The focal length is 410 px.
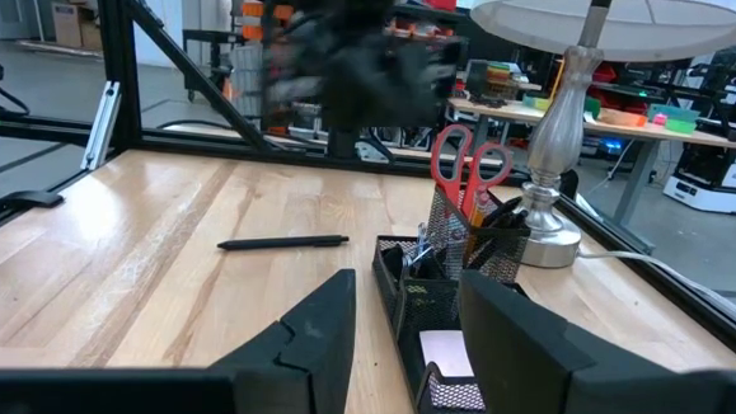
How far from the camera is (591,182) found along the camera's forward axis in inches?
141.50

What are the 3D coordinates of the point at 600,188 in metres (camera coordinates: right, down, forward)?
(1.975, -0.155, 3.490)

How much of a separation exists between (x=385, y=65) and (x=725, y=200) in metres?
4.333

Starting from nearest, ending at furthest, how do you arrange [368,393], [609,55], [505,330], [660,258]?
1. [505,330]
2. [368,393]
3. [609,55]
4. [660,258]

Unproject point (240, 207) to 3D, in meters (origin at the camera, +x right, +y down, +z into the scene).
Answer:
(-0.165, 0.001, 0.533)

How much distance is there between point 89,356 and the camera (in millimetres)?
279

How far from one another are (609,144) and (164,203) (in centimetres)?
412.0

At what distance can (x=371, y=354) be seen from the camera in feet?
1.043

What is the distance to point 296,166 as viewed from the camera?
70.7 cm

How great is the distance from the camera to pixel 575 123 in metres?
0.470

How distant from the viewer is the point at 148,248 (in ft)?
1.362

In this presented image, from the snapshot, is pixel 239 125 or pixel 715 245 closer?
pixel 239 125

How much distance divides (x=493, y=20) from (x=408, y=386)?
443mm

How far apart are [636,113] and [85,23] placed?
569.9 cm

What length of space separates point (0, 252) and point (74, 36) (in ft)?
19.215

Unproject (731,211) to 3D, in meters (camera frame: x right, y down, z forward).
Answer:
(3.110, 0.040, 3.503)

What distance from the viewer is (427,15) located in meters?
2.097

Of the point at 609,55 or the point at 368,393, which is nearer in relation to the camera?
the point at 368,393

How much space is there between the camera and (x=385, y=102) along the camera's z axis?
30.0 cm

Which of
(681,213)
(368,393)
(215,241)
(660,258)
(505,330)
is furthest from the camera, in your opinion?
(681,213)

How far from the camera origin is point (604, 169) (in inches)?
155.02

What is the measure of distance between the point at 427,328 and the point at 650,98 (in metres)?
3.793

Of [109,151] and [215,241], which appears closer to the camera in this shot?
[215,241]
